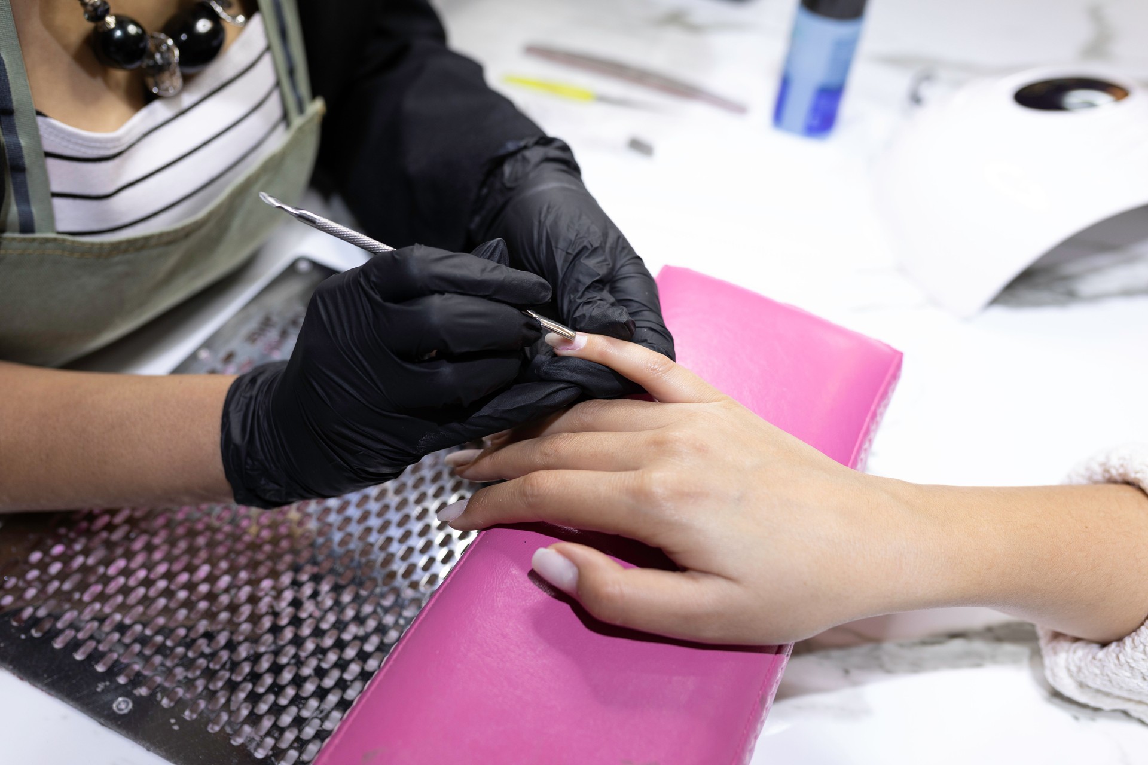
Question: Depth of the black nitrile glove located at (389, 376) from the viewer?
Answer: around 0.400 m

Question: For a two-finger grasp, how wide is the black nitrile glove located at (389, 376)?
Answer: around 0.082 m

